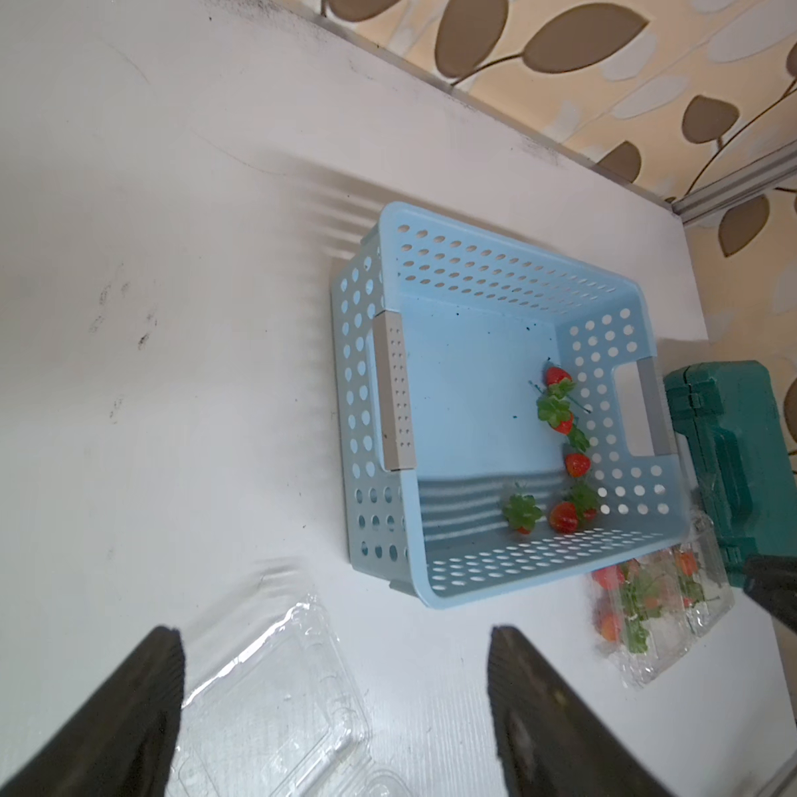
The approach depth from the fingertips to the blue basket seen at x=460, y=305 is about 32 cm.
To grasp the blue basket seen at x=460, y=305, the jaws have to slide right.
